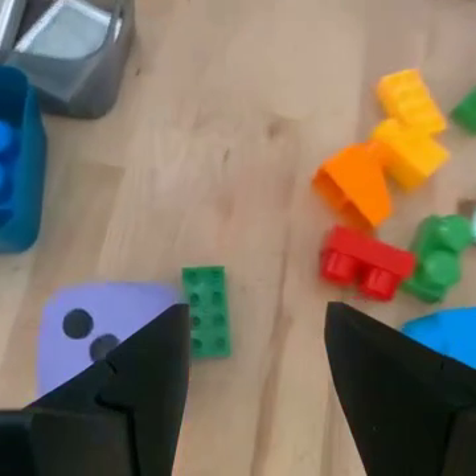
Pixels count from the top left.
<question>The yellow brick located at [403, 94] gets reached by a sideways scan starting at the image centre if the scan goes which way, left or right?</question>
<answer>right</answer>
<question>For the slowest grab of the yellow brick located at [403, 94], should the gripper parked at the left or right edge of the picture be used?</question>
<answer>left</answer>
